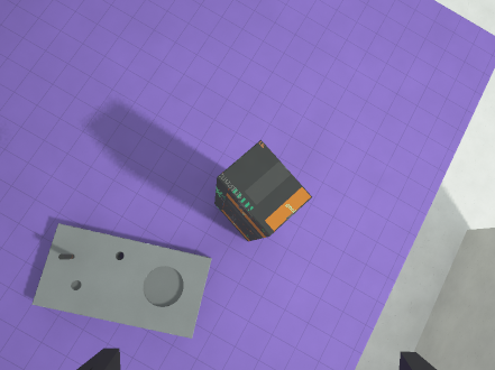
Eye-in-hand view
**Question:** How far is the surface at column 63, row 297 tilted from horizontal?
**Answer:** about 0 deg

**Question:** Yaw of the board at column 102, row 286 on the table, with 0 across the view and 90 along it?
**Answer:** about 13 deg

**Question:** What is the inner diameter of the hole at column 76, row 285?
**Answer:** about 0.8 centimetres

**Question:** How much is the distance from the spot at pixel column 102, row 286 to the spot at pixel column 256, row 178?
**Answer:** about 18.7 centimetres

